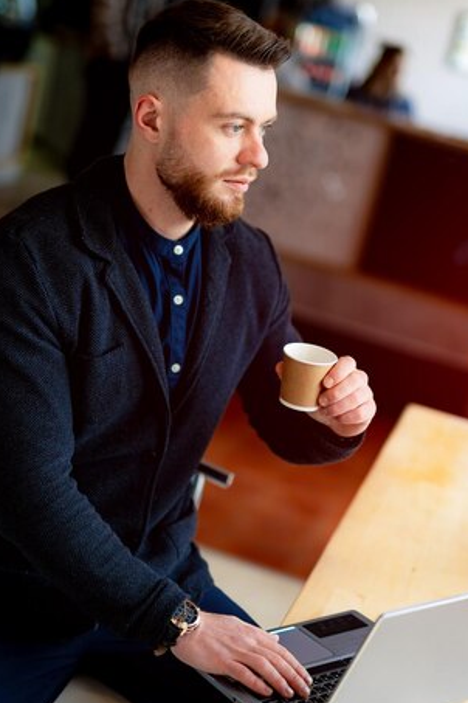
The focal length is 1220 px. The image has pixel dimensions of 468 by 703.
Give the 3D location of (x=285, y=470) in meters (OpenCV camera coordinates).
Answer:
(0.18, 0.42, 4.29)

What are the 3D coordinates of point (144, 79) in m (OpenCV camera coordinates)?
(-0.12, -0.36, 1.60)

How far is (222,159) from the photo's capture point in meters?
1.57

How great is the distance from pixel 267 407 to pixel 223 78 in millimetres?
546

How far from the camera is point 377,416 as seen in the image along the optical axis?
17.0ft

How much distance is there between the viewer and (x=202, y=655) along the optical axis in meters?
1.37

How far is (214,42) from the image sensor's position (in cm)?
153

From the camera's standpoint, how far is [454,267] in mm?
5657

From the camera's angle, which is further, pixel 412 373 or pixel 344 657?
pixel 412 373

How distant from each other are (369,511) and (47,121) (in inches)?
293

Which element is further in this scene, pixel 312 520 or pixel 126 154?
pixel 312 520

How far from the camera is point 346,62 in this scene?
1049cm

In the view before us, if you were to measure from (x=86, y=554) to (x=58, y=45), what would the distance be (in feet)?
24.6

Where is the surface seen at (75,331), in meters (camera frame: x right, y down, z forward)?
(-0.20, -0.03, 1.54)

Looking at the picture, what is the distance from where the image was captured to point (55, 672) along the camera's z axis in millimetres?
1639

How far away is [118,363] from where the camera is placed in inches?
62.1

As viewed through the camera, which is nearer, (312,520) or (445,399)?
(312,520)

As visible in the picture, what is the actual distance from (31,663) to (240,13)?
35.0 inches

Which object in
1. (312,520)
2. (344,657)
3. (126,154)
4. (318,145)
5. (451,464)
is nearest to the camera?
(344,657)

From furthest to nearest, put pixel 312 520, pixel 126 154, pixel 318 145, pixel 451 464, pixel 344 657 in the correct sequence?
pixel 318 145 > pixel 312 520 > pixel 451 464 > pixel 126 154 > pixel 344 657

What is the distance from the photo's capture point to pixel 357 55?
1234 cm

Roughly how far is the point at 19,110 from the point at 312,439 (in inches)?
254

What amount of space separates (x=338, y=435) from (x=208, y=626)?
0.44 metres
